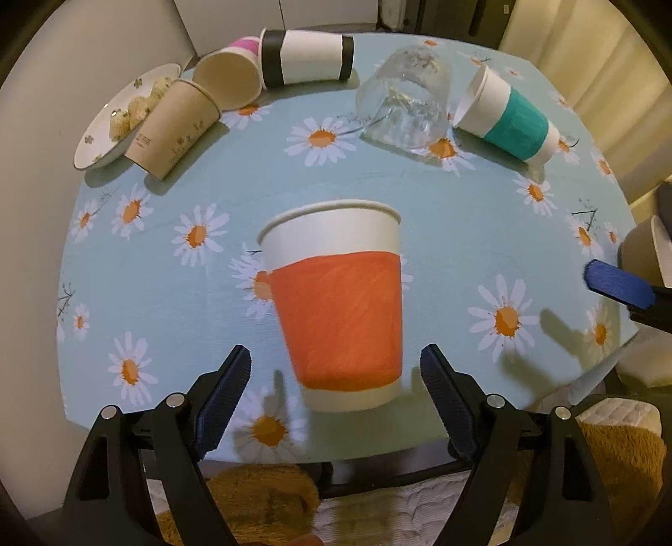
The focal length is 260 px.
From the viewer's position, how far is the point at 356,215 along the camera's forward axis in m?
0.11

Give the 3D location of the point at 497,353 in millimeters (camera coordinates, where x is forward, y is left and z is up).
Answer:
(154, -114, -52)

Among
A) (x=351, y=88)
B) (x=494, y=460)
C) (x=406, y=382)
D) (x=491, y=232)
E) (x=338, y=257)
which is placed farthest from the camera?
(x=351, y=88)

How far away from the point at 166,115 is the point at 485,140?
0.30m

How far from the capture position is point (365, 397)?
10.6 cm

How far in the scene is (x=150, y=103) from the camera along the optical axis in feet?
0.64

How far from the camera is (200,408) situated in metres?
0.07

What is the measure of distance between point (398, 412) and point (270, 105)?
29.4 cm

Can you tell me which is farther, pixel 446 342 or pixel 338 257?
pixel 446 342

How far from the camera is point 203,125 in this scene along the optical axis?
18.8 centimetres

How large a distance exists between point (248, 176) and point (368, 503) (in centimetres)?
50.1

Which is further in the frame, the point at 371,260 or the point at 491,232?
the point at 491,232

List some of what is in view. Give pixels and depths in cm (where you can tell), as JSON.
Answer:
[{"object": "pink cup", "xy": [229, 80], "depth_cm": 17.9}, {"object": "black-banded white cup", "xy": [307, 56]}, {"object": "glass", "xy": [405, 109]}, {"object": "teal-banded cup", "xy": [510, 122], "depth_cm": 14.7}, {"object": "brown cup", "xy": [174, 126], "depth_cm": 16.3}, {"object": "orange-and-white paper cup", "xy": [336, 306], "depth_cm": 10.5}]

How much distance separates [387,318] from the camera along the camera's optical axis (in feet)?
0.36

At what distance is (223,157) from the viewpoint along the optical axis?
20.2cm

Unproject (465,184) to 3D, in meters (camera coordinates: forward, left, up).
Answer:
(0.186, -0.106, 0.080)

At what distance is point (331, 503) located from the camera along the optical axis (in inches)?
12.84

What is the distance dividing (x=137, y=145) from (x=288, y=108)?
150 mm
